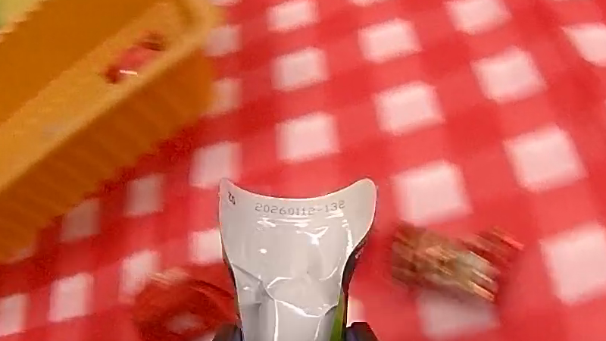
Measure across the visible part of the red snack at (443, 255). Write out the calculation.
Actual size ~ 5.1 cm
Opposite edges: (392, 245), (507, 268)
Size in pixels = sqrt((507 - 392)**2 + (268 - 245)**2) = 117 px
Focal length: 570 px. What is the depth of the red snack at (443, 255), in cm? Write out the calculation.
Distance from the camera = focal length * actual size / size in pixels = 570 * 5.1 / 117 = 24.8 cm
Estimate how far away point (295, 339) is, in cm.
12.9
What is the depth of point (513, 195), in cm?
24.2
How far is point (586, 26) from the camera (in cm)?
26.8
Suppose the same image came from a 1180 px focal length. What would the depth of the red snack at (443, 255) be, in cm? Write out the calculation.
Distance from the camera = focal length * actual size / size in pixels = 1180 * 5.1 / 117 = 51.4 cm
